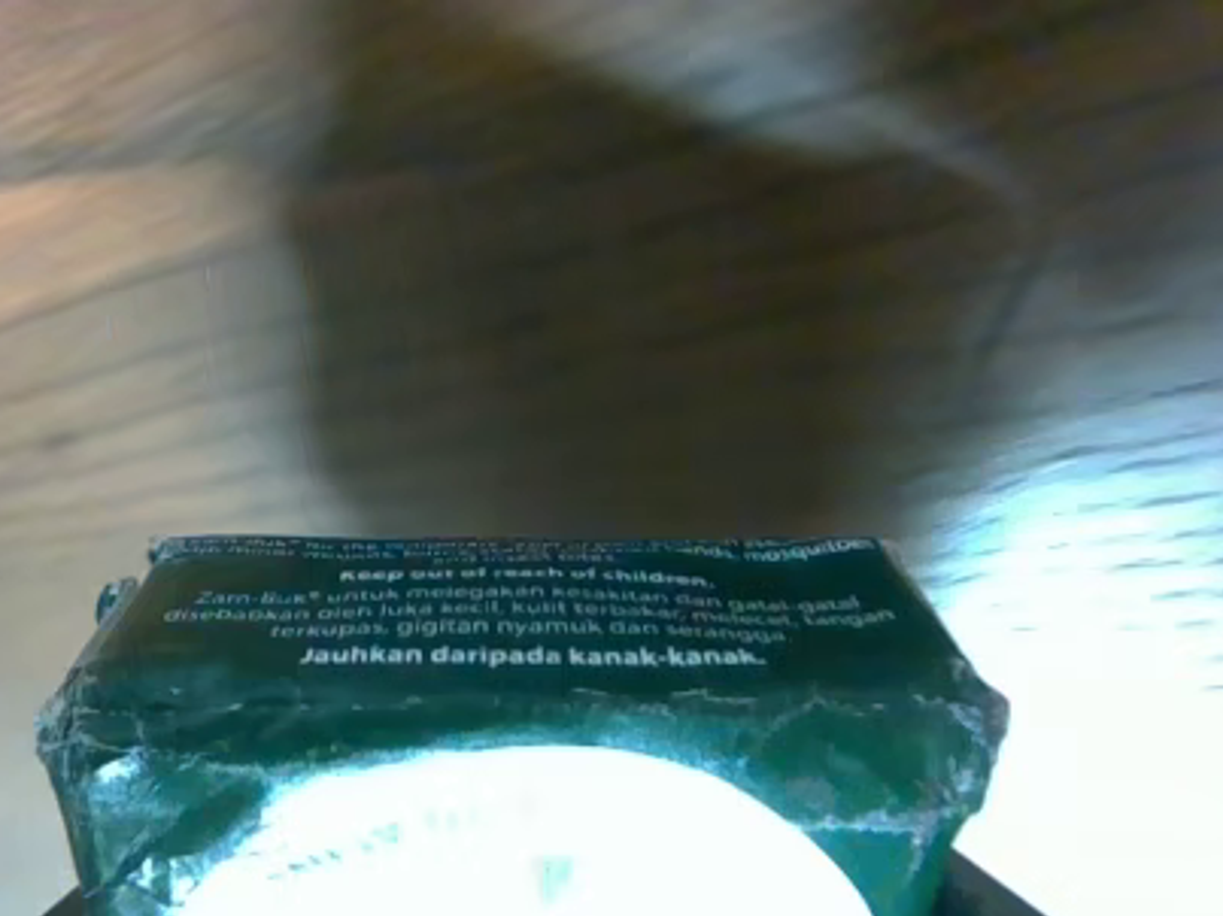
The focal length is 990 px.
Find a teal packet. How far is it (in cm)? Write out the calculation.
Pixel: (517, 799)
Endpoints: (65, 814), (969, 814)
Size in the image = 969 - 65 = 904 px
Physical size: about 5.7 cm
Depth = focal length * physical size / size in the image = 990 * 5.7 / 904 = 6.2 cm
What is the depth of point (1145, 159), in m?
0.067
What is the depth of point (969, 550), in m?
0.093
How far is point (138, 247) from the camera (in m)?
0.100
